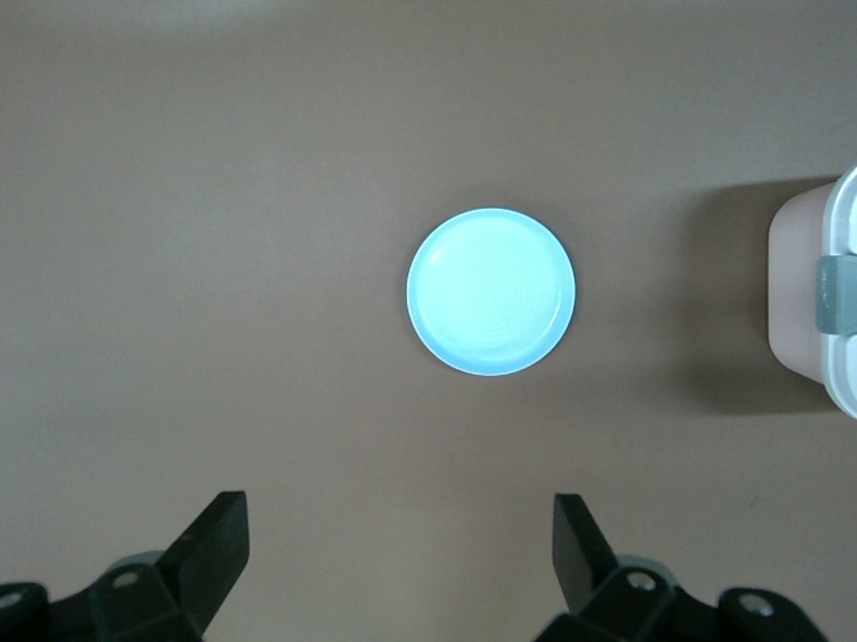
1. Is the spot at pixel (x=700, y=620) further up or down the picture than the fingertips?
down
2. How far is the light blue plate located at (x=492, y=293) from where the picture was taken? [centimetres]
58.6 centimeters
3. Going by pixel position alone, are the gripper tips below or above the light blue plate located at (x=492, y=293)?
below
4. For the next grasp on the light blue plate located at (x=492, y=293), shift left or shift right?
right
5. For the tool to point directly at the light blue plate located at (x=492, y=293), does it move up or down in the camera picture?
up
